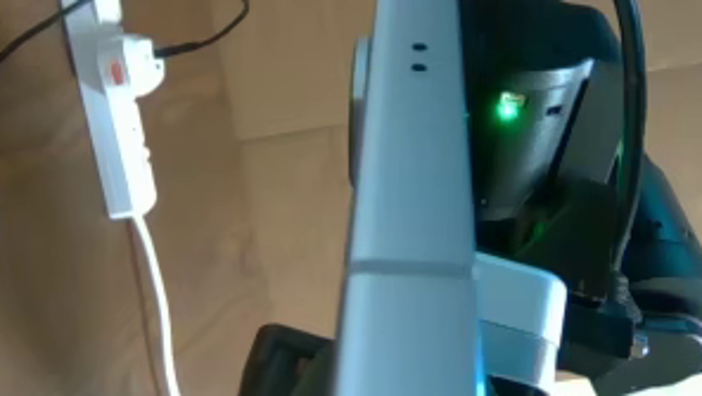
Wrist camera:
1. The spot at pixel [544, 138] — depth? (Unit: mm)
224 mm.
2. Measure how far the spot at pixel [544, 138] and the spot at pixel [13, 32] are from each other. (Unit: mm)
454 mm.
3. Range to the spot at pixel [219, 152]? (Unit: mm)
1008 mm.
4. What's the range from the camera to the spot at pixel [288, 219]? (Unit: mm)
1120 mm.
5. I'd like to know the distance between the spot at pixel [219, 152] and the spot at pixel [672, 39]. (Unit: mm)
607 mm.
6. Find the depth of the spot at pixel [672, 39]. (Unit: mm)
967 mm.
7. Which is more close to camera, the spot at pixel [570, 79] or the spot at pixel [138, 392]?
The spot at pixel [570, 79].
